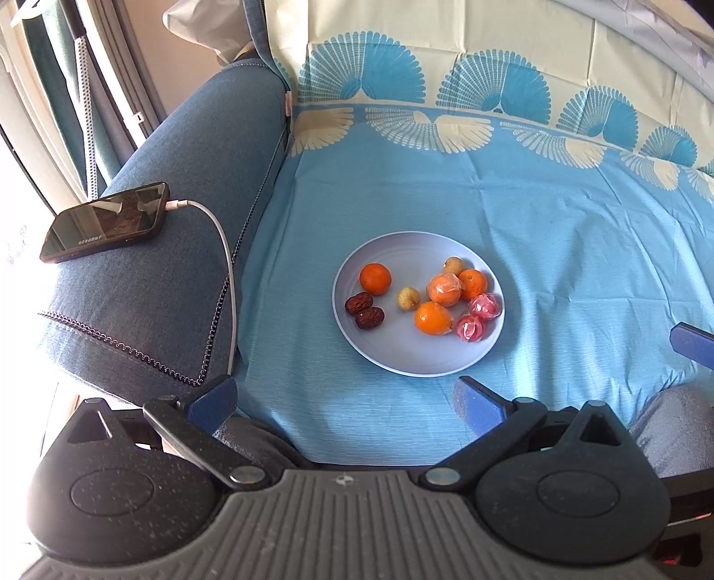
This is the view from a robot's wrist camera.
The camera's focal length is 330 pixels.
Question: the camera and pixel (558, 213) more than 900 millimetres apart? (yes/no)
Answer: No.

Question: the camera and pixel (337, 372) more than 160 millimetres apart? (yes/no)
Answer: Yes.

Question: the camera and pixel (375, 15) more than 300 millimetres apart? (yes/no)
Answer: Yes.

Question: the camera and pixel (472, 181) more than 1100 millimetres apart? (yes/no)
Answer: No.

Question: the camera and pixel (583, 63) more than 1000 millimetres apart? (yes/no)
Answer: No.

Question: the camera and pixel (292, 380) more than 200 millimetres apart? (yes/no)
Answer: Yes.

